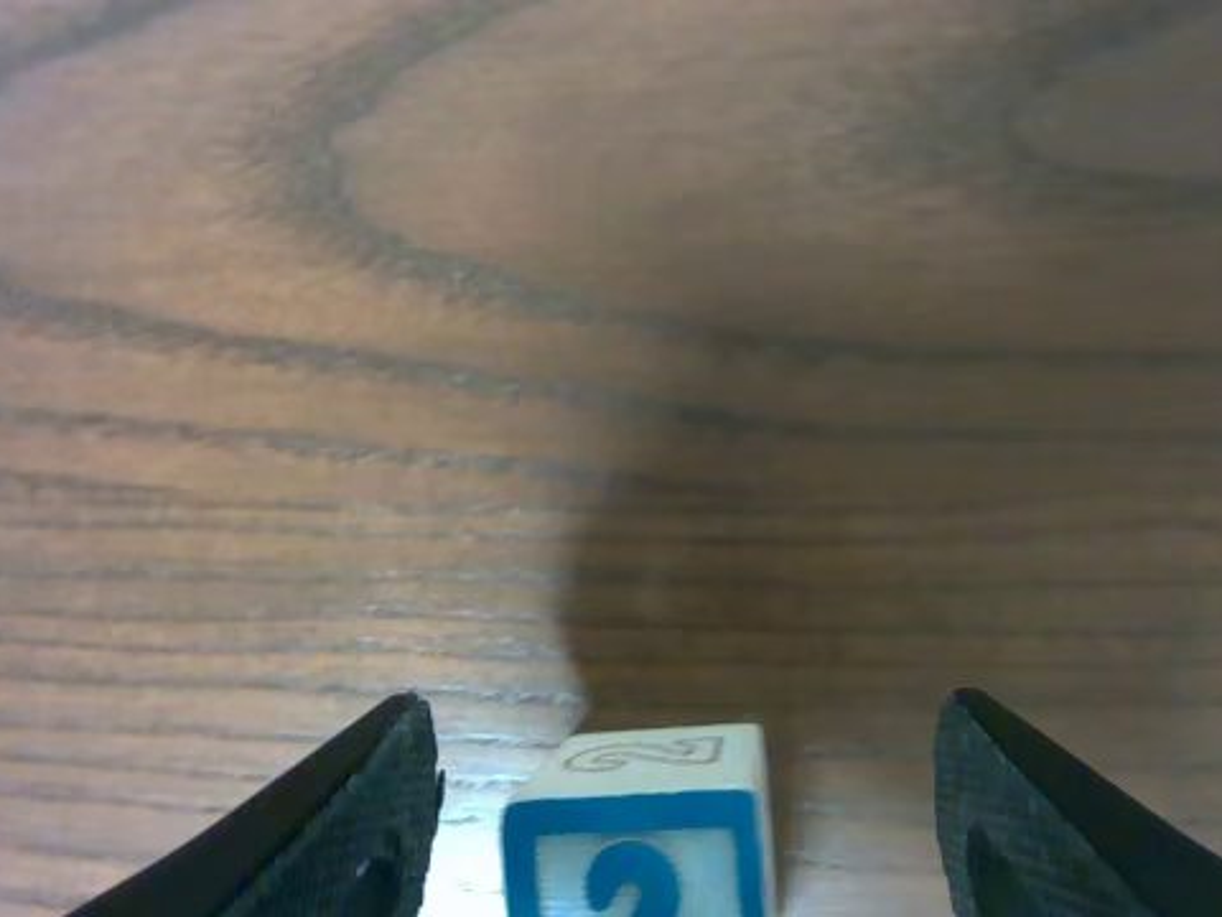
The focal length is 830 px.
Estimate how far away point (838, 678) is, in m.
0.119
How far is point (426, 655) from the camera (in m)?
0.127
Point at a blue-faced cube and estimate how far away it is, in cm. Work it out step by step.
Position in the image: (635, 826)
Edges: (505, 821), (767, 821)
Size in the image = 767 − 505 = 262 px
Physical size ≈ 2.9 cm
Depth = focal length × physical size ÷ size in the image = 830 × 2.9 ÷ 262 = 9.2 cm
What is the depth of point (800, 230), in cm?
12.6
